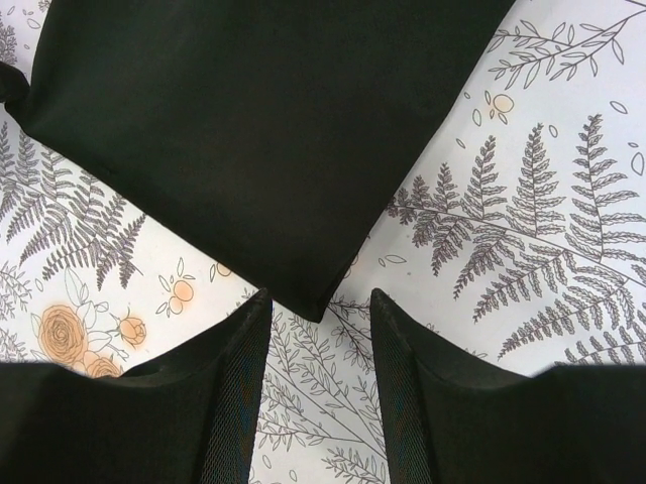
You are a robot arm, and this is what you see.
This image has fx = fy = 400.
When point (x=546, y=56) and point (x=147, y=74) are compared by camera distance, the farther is point (x=147, y=74).
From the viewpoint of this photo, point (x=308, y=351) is nineteen centimetres away.
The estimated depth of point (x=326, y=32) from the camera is eighteen centimetres.
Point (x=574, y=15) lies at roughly fifteen centimetres from the camera.
